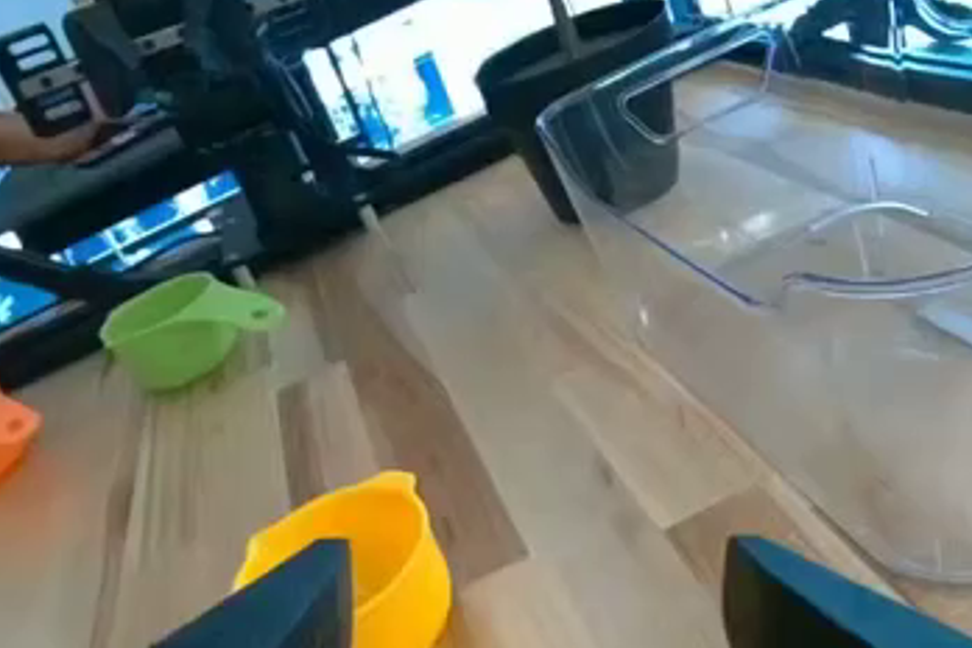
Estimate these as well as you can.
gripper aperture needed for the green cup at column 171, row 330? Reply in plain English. I'd say 9.1cm.
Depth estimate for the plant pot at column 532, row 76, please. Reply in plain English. Approximately 49.8cm.
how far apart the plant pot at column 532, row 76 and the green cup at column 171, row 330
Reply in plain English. Looks like 25.9cm.
